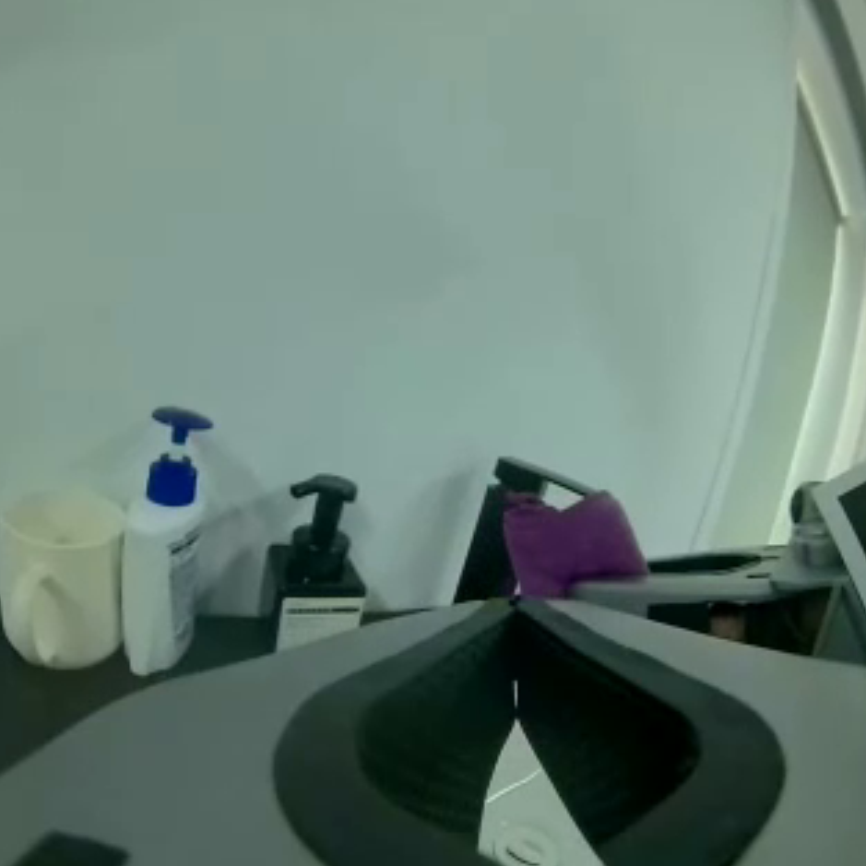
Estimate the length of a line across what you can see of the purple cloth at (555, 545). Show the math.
Real span ≈ 6.7 cm
Edges: (507, 545), (637, 545)
Span in pixels = 637 - 507 = 130 px
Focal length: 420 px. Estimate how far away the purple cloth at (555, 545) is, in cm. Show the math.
Depth = focal length · real span / span in pixels = 420 · 6.7 / 130 = 21.6 cm
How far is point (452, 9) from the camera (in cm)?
32.0
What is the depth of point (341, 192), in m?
0.307
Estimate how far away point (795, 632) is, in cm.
12.6
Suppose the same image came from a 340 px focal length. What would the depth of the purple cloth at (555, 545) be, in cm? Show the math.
Depth = focal length · real span / span in pixels = 340 · 6.7 / 130 = 17.5 cm
